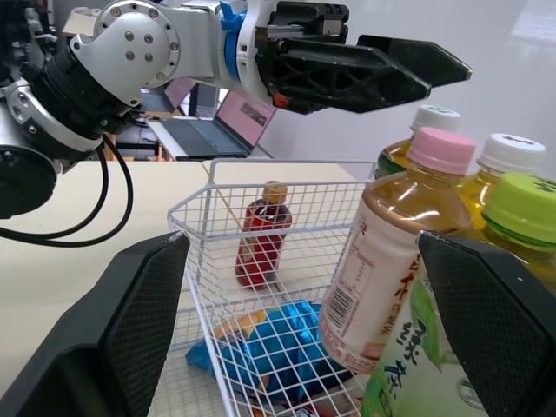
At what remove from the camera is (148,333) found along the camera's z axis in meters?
0.070

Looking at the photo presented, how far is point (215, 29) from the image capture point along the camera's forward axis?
21.7 cm

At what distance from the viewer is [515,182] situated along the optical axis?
0.420 ft

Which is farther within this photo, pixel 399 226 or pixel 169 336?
pixel 399 226

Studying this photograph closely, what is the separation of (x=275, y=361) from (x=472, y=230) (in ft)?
0.619

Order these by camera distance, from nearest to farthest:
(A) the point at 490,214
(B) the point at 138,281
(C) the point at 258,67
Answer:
(B) the point at 138,281 < (A) the point at 490,214 < (C) the point at 258,67

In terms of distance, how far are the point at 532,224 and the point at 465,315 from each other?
0.216ft

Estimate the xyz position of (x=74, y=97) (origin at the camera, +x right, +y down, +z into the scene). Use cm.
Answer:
(-14.3, -7.8, 23.3)

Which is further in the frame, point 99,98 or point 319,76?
point 99,98

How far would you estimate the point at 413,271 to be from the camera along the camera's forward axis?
179 millimetres

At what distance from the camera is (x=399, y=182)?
0.181 m

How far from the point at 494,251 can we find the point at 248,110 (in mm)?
1193

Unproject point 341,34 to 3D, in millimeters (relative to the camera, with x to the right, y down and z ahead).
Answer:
(37, -105, 202)

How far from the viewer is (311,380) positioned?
0.894ft

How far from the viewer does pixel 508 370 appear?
0.212 ft

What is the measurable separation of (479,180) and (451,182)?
0.038 metres

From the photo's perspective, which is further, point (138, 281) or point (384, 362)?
point (384, 362)

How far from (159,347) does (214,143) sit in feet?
3.669

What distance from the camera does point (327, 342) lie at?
0.742 feet

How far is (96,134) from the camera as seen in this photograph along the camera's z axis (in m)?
0.260

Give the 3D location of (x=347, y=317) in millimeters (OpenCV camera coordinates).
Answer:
(42, 67, 210)

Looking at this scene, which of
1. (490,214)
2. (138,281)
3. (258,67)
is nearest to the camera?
(138,281)

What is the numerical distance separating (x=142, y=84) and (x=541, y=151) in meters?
0.252
